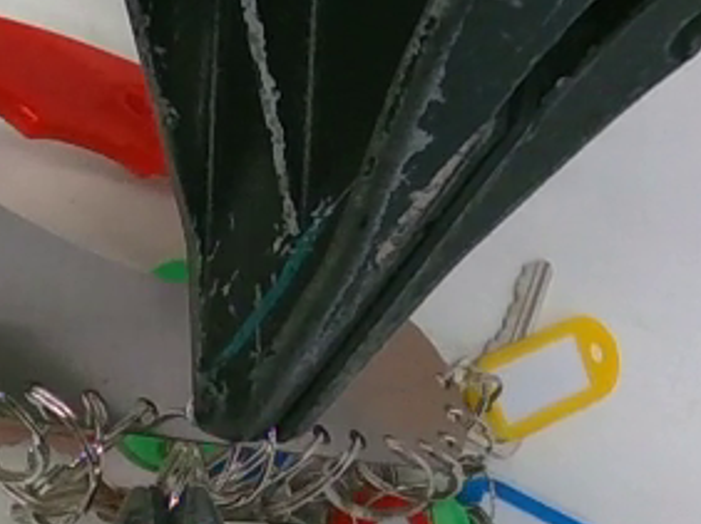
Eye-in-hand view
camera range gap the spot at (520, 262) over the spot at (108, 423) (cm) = 10.6
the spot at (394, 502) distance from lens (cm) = 19.8
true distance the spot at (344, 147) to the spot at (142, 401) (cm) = 6.3
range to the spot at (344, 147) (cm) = 11.6
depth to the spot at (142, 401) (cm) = 15.7
